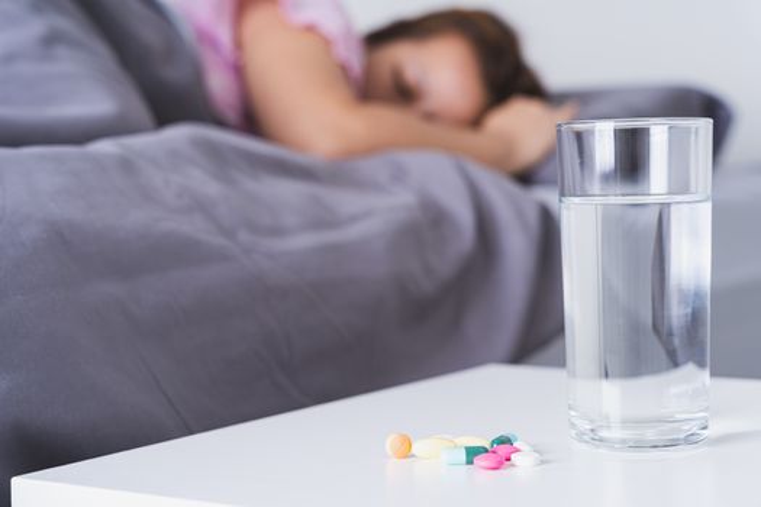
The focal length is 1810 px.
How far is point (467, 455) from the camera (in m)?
0.784
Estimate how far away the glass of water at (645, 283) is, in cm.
79.3
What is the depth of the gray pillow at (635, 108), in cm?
241.4
